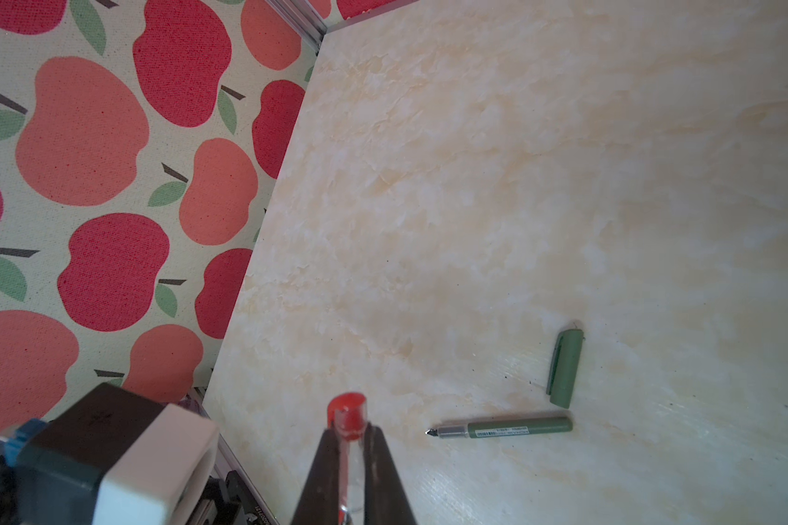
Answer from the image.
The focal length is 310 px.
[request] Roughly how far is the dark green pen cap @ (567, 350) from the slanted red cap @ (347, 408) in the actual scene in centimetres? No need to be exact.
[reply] 23 cm
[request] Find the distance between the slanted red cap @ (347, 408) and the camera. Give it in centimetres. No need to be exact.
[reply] 9 cm
